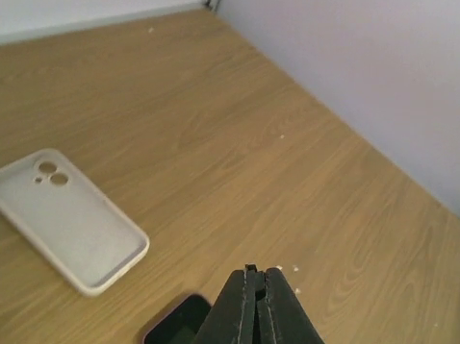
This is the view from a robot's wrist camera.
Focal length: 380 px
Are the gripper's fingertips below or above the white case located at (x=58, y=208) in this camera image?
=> In the camera image, the gripper's fingertips are below the white case located at (x=58, y=208).
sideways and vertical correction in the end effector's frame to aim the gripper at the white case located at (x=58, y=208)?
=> Move 7 inches left and 5 inches down.
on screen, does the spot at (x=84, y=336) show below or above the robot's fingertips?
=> The spot at (x=84, y=336) appears below the robot's fingertips in the frame.
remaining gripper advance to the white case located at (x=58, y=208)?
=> Roughly 9 inches.
